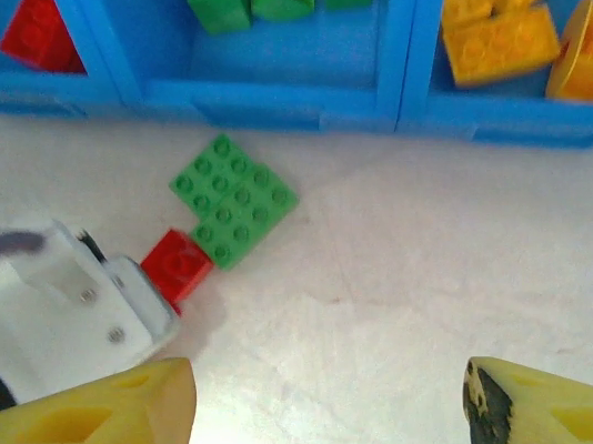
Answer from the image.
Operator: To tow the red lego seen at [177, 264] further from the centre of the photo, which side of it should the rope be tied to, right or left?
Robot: Left
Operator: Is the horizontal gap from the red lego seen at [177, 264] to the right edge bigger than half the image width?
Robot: Yes
